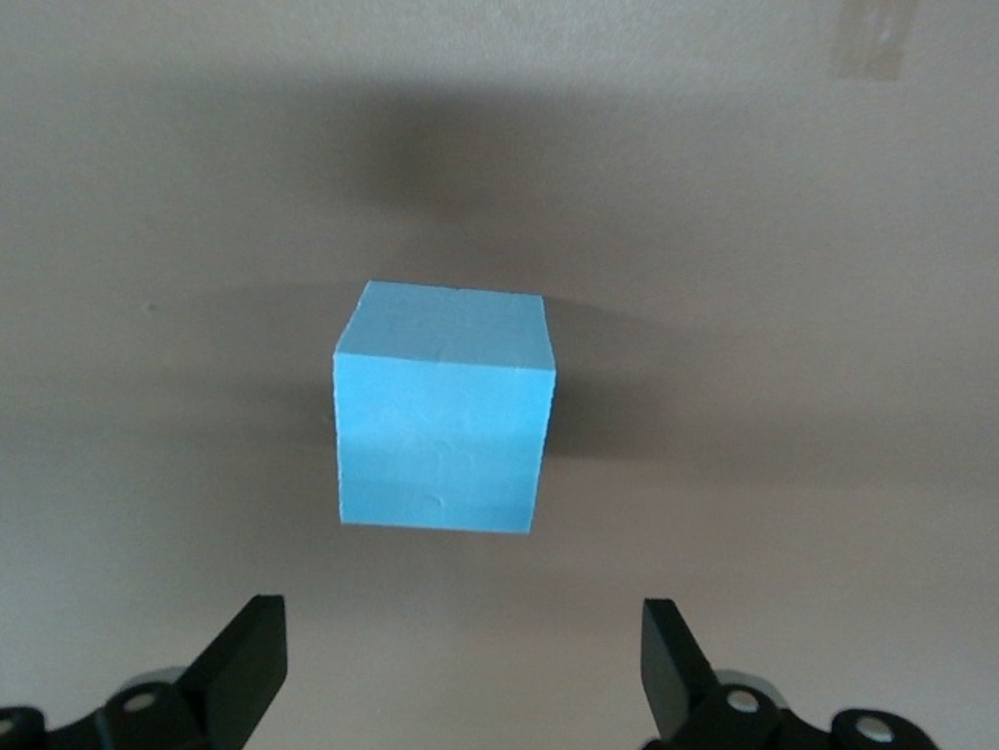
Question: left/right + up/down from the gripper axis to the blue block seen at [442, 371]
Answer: left by 0.7 cm / up by 6.4 cm

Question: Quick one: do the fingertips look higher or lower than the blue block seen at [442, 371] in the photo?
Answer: lower

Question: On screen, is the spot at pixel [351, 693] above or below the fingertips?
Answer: below

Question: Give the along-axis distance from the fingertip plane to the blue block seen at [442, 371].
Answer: 1.2 cm

